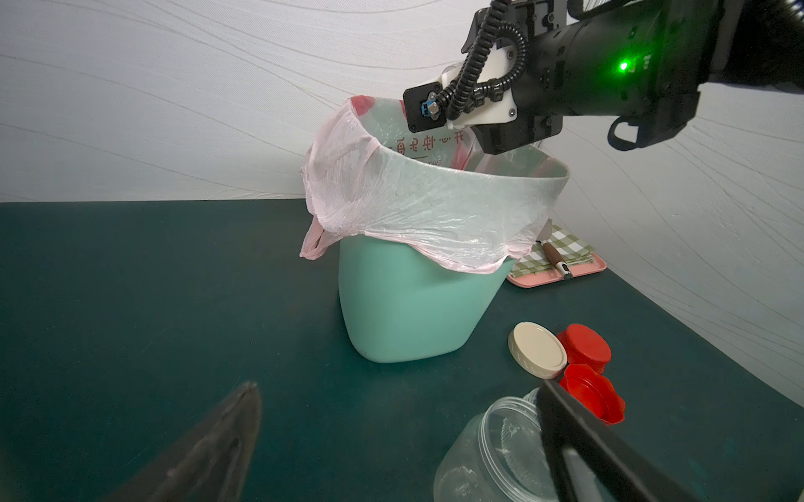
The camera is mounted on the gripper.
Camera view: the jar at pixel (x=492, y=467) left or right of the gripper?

Right

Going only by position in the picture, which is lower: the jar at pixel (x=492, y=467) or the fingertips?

The jar at pixel (x=492, y=467)

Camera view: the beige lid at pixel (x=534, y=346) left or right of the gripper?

Right

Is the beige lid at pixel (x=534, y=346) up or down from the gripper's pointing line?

Down

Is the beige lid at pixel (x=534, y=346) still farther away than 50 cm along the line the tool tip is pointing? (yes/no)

No

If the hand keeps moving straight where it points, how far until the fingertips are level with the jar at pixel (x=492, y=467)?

4.4 cm

